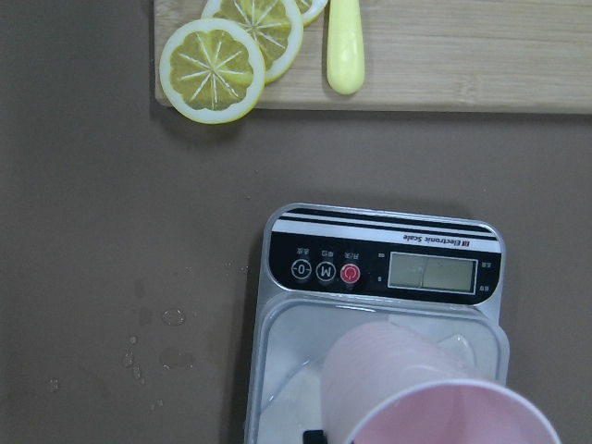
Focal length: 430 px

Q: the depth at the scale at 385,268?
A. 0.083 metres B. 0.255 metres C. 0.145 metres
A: B
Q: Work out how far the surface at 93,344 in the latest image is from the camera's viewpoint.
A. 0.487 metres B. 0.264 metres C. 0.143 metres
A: B
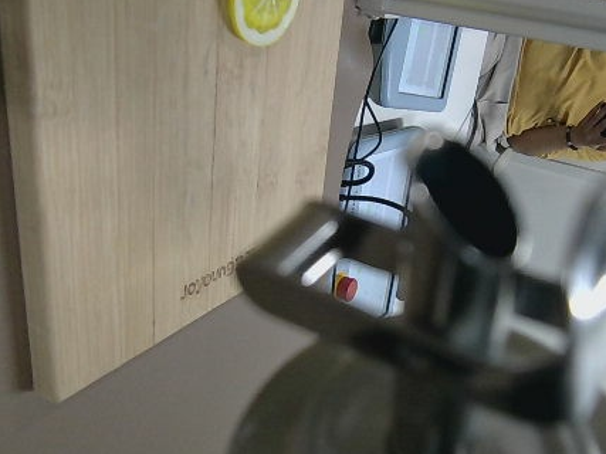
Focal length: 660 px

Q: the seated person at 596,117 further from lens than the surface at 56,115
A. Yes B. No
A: A
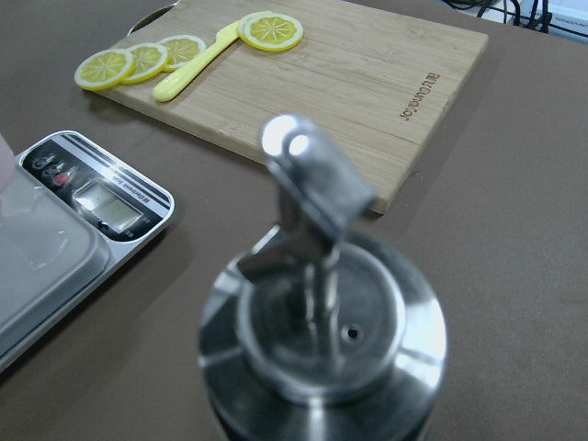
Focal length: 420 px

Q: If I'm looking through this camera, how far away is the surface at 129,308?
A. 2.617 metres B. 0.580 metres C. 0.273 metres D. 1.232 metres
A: C
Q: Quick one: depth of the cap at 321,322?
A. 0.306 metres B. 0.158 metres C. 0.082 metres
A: B
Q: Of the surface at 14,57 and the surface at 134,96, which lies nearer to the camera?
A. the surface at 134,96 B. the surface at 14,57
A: A
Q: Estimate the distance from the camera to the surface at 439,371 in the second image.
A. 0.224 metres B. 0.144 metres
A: B
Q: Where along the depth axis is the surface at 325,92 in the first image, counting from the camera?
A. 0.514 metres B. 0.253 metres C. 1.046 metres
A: B
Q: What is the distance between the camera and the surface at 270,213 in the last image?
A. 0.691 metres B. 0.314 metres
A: B
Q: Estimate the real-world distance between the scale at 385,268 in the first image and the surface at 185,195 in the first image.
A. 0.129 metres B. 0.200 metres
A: A
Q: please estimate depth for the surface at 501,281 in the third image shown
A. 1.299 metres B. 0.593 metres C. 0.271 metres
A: C
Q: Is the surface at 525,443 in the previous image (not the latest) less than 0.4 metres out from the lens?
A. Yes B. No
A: A
